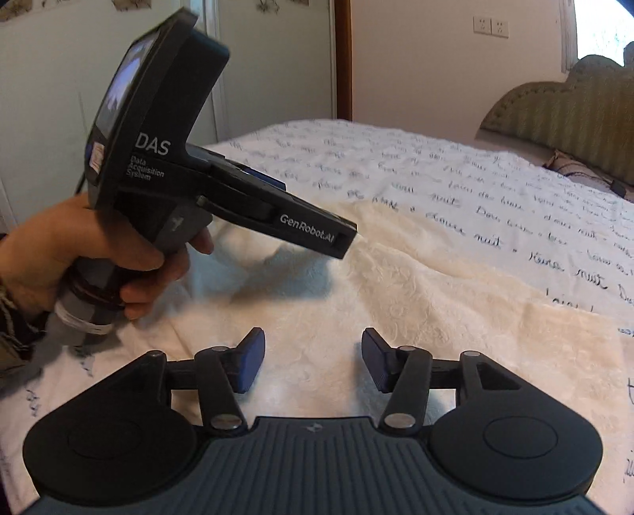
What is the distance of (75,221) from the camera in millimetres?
99

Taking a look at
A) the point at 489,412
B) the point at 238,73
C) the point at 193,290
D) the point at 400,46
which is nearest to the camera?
the point at 489,412

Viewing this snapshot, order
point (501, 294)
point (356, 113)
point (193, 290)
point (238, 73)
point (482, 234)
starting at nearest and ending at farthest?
1. point (501, 294)
2. point (193, 290)
3. point (482, 234)
4. point (238, 73)
5. point (356, 113)

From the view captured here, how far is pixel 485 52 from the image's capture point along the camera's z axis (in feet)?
3.06

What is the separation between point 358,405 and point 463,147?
2.235 ft

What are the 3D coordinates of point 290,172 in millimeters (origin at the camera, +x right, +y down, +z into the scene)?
(-39, -144, 437)

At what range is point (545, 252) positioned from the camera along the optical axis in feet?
0.84

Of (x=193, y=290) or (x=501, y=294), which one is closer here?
(x=501, y=294)

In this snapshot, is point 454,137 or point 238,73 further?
point 454,137

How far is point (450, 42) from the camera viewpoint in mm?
1005

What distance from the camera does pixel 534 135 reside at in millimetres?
973

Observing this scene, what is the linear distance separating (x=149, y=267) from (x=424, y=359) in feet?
0.41

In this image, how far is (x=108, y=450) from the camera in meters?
0.04

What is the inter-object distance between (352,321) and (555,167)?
1228 millimetres

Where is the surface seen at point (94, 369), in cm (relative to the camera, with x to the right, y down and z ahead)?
(-15.4, 7.1, 15.4)

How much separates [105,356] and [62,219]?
11.4cm

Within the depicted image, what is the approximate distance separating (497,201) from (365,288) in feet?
0.95

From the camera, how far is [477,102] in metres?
1.10

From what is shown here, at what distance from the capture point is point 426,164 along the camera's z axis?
1.569 ft

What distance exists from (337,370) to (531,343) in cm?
12.9

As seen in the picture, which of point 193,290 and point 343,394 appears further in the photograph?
point 193,290

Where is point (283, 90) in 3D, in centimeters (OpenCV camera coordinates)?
(-14.6, -78.5, 115.2)

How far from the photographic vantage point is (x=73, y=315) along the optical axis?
0.13 m
